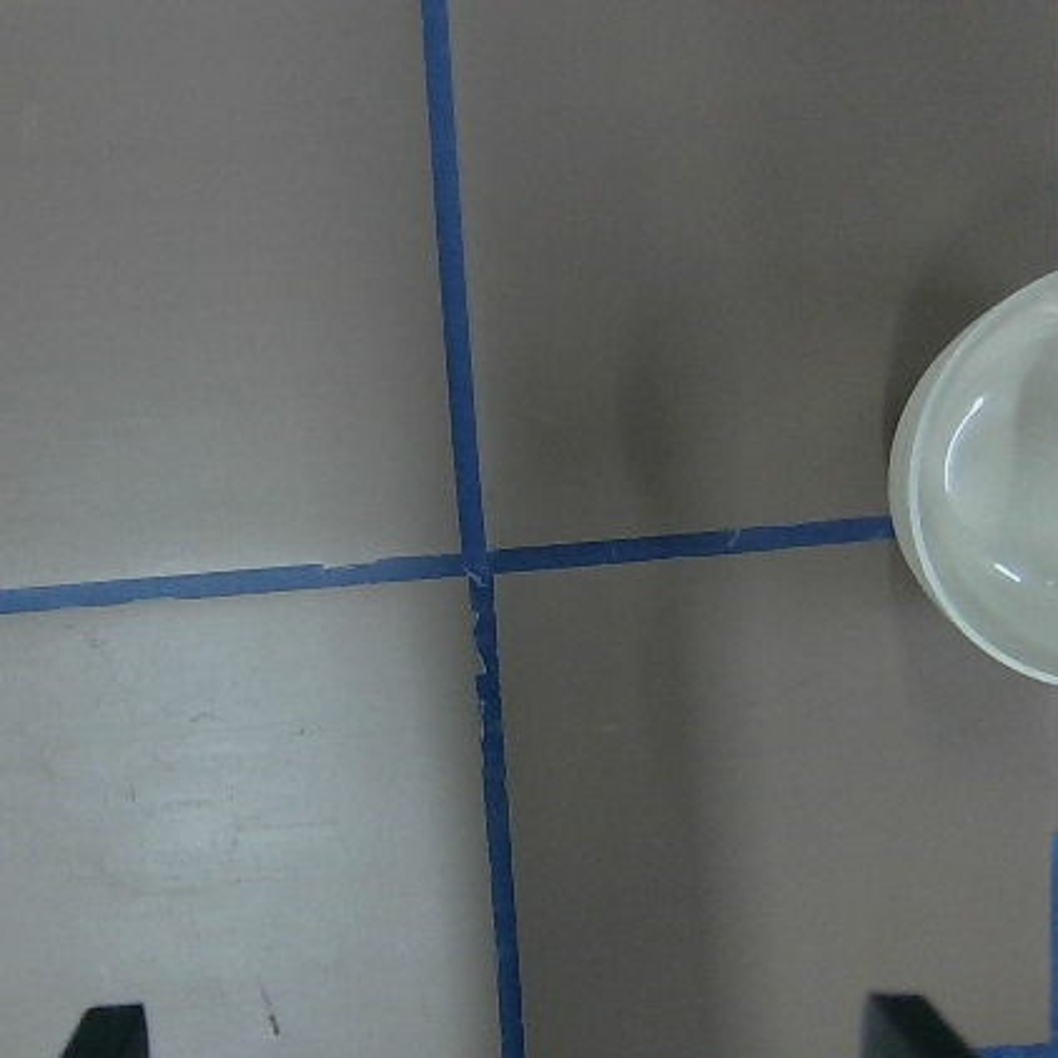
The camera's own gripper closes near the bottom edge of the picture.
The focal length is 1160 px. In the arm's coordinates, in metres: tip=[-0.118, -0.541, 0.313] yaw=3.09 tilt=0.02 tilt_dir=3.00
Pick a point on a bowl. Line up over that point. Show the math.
Bowl: at (1049, 537)
Going straight down, the gripper lands at: (428, 656)
Gap right in the picture ≈ 0.252 m
Gap up in the picture ≈ 0.044 m
Picture right, in the arm's axes = (cos(yaw), sin(yaw)) = (cos(3.09), sin(3.09)) = (-0.999, 0.052)
Picture up, in the arm's axes = (-sin(yaw), cos(yaw)) = (-0.052, -0.999)
Move = gap right × picture right + gap up × picture up = 0.252 × (-0.999, 0.052) + 0.044 × (-0.052, -0.999) = (-0.254, -0.031) m
Target = tip + move = (-0.118, -0.541) + (-0.254, -0.031) = (-0.372, -0.572) m
Distance to move = √((-0.254)² + (-0.031)²) = 0.256 m
Lined up before moving (within 0.02 m)? 0.256 ≥ 0.02, so no
